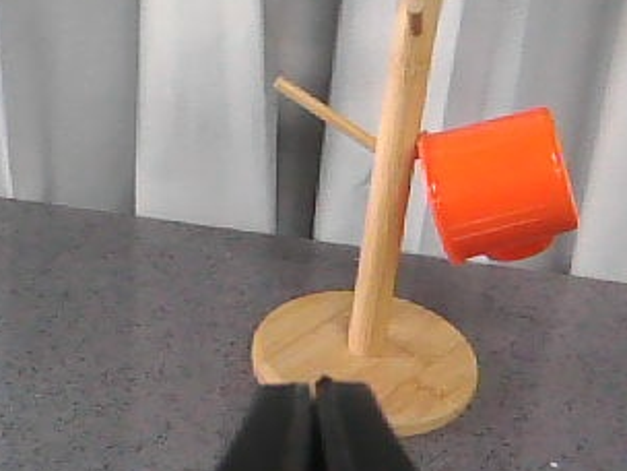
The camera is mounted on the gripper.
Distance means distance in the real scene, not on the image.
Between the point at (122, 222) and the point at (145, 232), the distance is 2.1 centimetres.
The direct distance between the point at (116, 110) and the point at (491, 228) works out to 32.1 centimetres.
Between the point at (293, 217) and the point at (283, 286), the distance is 8.5 centimetres.
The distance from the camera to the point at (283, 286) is 66.3 centimetres.
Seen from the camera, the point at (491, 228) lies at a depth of 50.7 centimetres.
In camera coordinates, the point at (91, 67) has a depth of 70.1 centimetres.
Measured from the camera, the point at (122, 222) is 71.7 centimetres away.
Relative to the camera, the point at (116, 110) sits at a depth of 71.6 centimetres.
